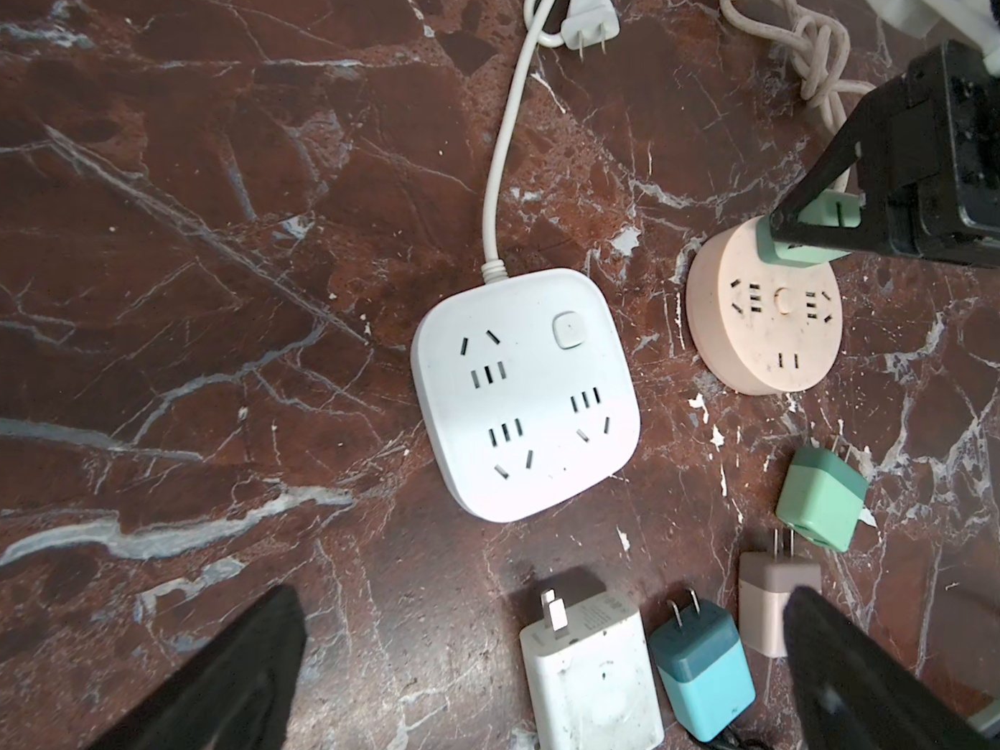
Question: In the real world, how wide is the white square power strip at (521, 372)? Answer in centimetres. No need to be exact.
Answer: Something like 10 centimetres.

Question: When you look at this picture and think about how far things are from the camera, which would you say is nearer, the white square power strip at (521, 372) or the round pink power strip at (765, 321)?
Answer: The white square power strip is the nearer one.

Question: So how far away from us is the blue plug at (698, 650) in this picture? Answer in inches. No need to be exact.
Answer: Roughly 10 inches from the viewpoint.

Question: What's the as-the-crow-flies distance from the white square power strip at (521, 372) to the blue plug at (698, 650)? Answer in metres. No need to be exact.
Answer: Straight line: 0.16 metres.

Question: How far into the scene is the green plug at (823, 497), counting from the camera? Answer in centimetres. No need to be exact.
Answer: 29 centimetres from the camera.

